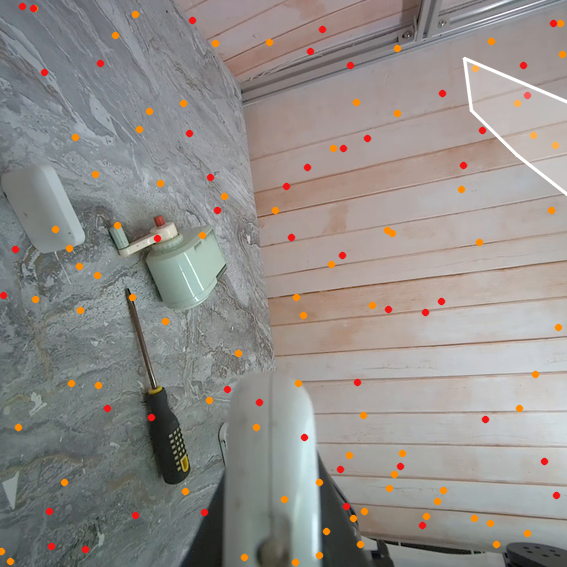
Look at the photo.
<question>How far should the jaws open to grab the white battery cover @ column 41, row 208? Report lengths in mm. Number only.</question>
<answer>39</answer>
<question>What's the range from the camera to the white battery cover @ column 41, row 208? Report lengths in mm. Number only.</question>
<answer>213</answer>
